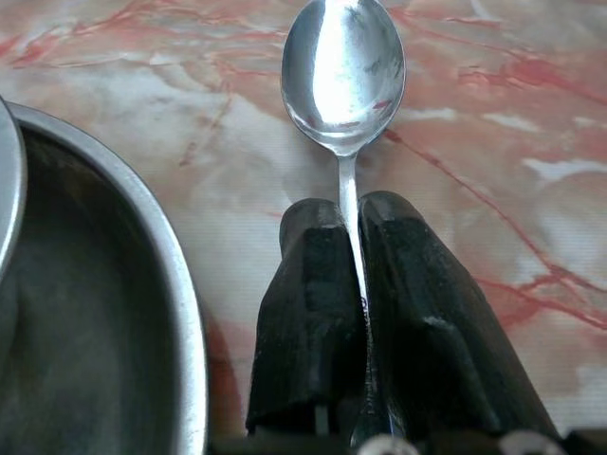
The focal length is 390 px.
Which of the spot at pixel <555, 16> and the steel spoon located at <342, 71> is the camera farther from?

The spot at pixel <555, 16>.

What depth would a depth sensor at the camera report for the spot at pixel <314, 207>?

10.2 centimeters.

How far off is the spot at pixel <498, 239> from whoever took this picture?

12.4 centimeters.

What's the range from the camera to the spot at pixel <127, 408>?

9.2 centimeters.

